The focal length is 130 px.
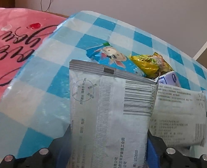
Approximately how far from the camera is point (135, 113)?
0.094m

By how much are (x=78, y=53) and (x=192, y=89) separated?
0.283 metres

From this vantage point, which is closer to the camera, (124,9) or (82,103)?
(82,103)

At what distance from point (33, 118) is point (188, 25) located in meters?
1.497

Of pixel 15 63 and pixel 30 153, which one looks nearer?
pixel 30 153

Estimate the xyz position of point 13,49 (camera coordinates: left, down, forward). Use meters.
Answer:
(0.292, -0.119, 0.333)

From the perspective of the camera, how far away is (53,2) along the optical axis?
125.4 cm

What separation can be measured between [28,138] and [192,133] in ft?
0.712

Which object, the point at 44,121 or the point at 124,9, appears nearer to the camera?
the point at 44,121

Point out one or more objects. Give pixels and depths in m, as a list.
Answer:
- tabletop (42, 90): 0.169 m
- grey packet (109, 124): 0.093 m

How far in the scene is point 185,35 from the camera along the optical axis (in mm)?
1140

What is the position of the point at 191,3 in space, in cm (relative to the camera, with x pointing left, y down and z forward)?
(-84.7, -82.5, 85.8)

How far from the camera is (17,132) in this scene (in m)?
0.126

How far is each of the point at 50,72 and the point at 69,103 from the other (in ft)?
0.202

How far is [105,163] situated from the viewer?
0.276ft

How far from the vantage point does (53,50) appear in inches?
8.63

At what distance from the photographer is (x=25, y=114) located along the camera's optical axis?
0.468 ft

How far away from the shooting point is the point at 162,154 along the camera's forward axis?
0.068 m
